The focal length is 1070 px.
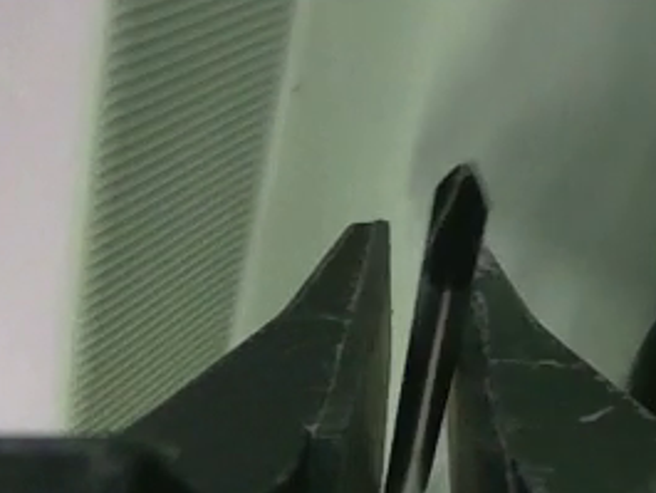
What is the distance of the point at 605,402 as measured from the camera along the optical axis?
0.288 ft

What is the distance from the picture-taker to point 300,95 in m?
0.166

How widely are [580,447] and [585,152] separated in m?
0.070

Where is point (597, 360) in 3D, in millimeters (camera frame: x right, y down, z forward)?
(38, 16, 152)

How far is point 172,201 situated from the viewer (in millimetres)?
160

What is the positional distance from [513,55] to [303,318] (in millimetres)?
53

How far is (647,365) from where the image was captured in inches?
5.12

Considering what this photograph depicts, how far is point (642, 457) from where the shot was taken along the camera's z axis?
0.247ft

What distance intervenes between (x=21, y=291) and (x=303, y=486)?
0.375 metres

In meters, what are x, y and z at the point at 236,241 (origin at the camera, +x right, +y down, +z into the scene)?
(-0.015, -0.001, 0.179)

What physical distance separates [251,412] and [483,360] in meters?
0.023

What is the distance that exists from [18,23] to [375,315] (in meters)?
0.273

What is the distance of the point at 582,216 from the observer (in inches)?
5.68

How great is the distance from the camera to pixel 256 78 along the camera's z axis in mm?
162

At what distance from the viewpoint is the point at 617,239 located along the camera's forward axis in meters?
0.142

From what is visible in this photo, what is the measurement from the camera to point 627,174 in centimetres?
13.8

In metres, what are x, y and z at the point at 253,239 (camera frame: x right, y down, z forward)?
(-0.012, -0.002, 0.181)
